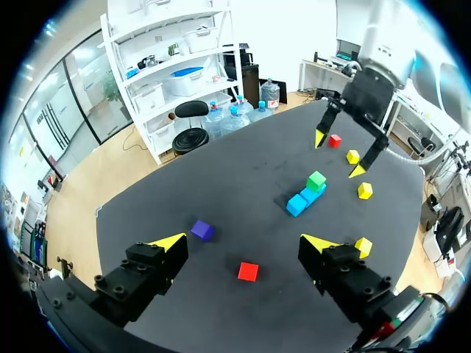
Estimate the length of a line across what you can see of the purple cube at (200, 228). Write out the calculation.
Actual span ≈ 4.4 cm
Endpoints: (193, 224), (212, 236)
Span in pixels = √((212 − 193)² + (236 − 224)²) = 22 px
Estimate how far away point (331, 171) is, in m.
0.377
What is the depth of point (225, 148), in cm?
46.0
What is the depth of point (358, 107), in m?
0.138
